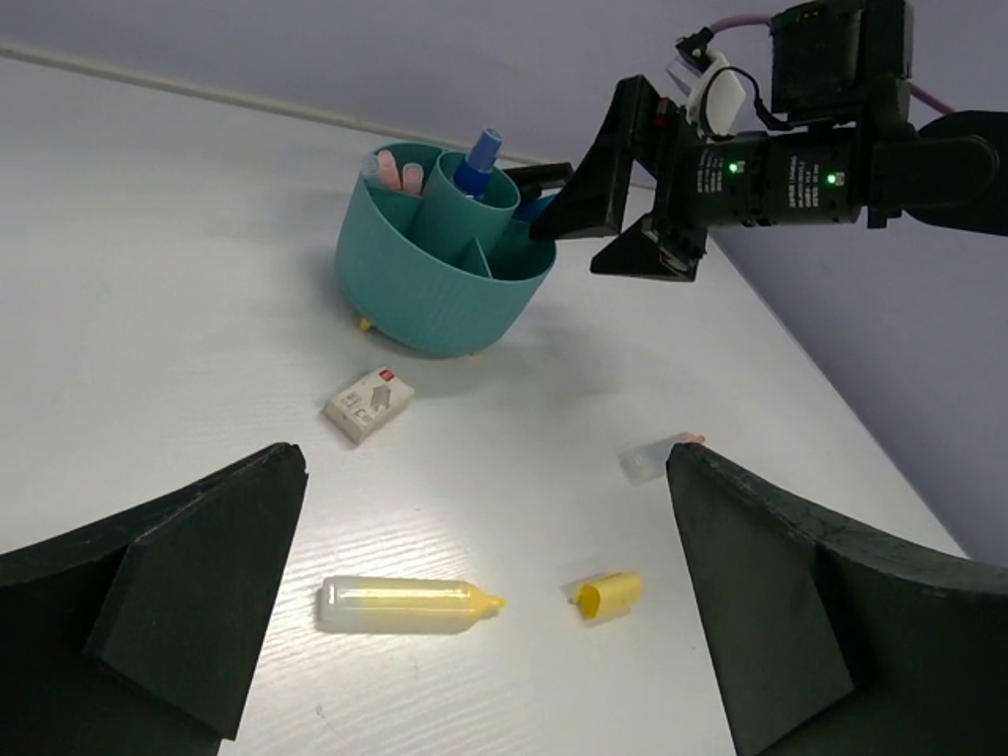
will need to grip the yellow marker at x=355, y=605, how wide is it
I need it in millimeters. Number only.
26

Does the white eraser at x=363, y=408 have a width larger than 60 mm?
no

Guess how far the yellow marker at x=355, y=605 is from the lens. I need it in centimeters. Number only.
31

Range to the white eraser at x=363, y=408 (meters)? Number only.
0.38

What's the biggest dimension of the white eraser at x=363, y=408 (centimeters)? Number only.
5

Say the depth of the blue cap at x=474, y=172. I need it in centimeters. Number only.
41

